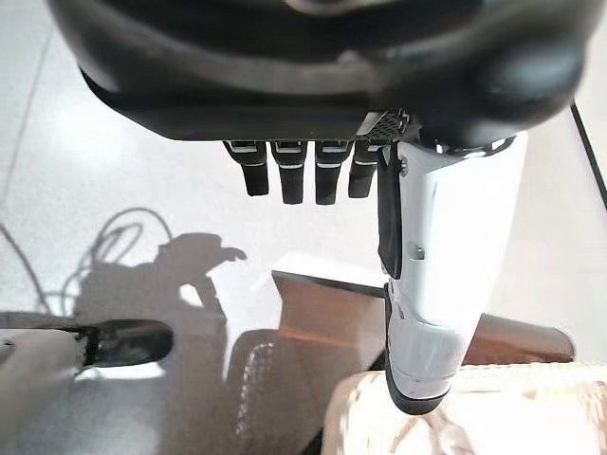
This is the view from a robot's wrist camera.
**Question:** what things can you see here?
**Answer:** a black and white robot hand, a brown object, part of a cream-coloured basket or bin, and some shadows on a pale surface.

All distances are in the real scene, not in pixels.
**Question:** How far are the spot at pixel column 206, row 192 and the spot at pixel column 292, row 394 from each other? Tell me briefly.
**Answer:** Around 15.5 inches, point to point.

**Question:** Depth-wise, which is further back, the spot at pixel column 534, row 301 or the spot at pixel column 282, row 384? Tell me briefly.
**Answer:** I think the spot at pixel column 534, row 301.

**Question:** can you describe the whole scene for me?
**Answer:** a black and white robot hand hangs over a pale surface, with its fingers pointing down. strong light throws dark shadows across the left side. there's a brown object lower down and a cream-coloured container at the bottom right.

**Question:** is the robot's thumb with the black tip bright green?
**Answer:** no, it's white with a black tip.

**Question:** From this vantage point, how far off is the point near column 323, row 317? Tell me briefly.
**Answer:** About 24.2 inches.

**Question:** If I drew a straight line from the spot at pixel column 534, row 301 to the point near column 323, row 317, how long would it be? Tell me briefly.
**Answer:** It's about 33.4 inches.

